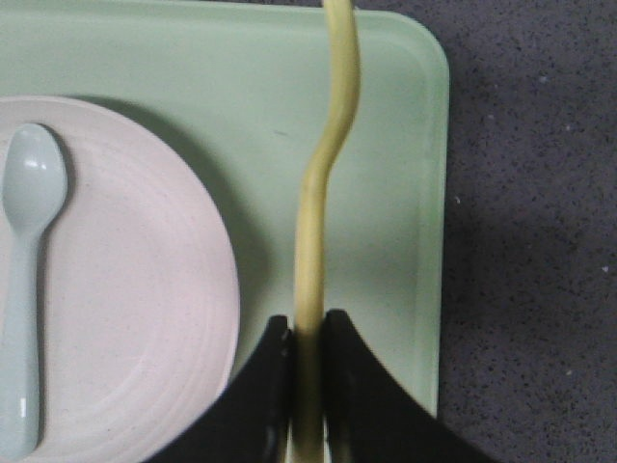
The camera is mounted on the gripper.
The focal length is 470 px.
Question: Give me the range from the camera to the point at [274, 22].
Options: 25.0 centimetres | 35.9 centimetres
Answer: 25.0 centimetres

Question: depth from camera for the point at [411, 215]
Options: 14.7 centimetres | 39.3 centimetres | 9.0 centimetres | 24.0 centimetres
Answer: 24.0 centimetres

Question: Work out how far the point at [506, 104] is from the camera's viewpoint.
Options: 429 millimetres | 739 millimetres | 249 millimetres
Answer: 249 millimetres

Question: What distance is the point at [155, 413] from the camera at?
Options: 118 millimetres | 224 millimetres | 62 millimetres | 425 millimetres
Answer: 224 millimetres

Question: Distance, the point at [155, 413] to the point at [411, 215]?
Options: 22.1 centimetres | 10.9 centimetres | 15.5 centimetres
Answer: 15.5 centimetres

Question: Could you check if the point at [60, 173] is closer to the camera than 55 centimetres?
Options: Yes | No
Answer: Yes

